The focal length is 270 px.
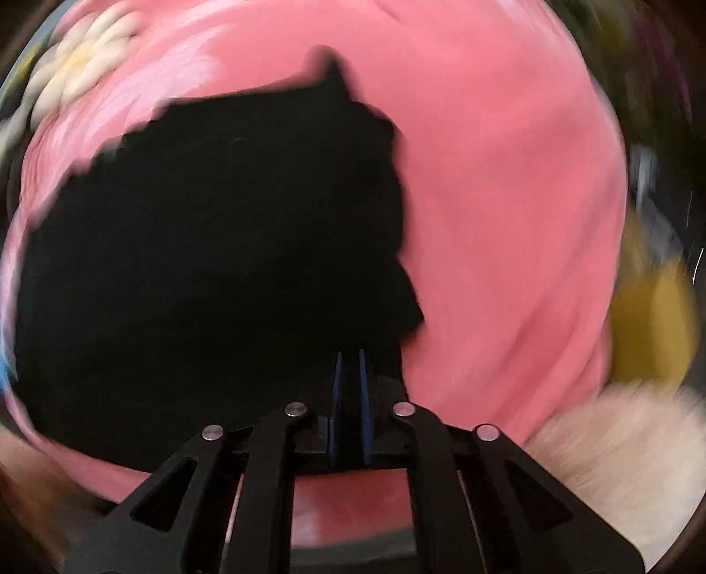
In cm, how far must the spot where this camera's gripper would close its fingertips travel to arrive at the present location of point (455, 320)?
5.5

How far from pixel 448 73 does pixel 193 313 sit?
0.940ft

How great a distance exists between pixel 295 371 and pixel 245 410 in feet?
0.106

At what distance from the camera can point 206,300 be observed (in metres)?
0.120

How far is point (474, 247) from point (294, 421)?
0.127 meters

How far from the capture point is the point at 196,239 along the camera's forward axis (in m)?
0.128

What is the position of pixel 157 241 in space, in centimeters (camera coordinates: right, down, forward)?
(-11.4, -2.6, 12.7)

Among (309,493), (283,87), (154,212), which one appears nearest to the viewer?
(309,493)

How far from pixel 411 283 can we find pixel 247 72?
23.9 cm

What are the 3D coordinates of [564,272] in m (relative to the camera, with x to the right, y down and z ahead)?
(0.137, -0.010, 0.137)

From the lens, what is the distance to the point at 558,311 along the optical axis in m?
0.130

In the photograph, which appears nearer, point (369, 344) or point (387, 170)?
point (369, 344)

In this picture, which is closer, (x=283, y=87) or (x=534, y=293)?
(x=534, y=293)

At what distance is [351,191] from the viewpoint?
139 mm

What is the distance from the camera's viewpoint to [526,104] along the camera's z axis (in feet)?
0.541

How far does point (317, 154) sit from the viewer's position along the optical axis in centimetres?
14.3

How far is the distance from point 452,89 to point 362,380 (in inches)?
9.44

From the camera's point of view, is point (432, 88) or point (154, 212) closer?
point (154, 212)

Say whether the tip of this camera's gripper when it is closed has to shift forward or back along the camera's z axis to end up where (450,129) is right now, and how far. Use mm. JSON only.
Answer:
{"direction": "forward", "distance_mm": 39}

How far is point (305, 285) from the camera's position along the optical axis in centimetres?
12.4

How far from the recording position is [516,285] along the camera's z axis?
135 mm

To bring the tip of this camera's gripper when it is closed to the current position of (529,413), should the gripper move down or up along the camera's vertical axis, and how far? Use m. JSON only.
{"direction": "down", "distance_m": 0.032}

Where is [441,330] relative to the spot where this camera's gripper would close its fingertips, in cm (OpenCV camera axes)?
(4.3, -1.5, 0.0)

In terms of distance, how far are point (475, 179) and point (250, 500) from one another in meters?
0.190

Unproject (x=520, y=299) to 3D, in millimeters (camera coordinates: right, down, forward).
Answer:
(94, 7, 133)

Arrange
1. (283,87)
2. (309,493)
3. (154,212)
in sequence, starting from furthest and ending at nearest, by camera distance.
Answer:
(283,87), (154,212), (309,493)

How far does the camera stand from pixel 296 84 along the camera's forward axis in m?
0.167
